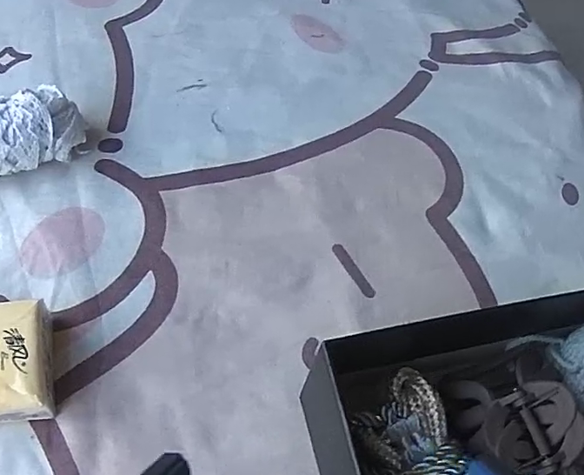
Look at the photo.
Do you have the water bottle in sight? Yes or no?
no
Any black box in view? Yes or no?
yes
Kindly provide the distance between the crumpled paper ball at <13, 130> and the spot at <482, 123>. [millimeters] Tell me briefly.
Best guess: 298 mm.
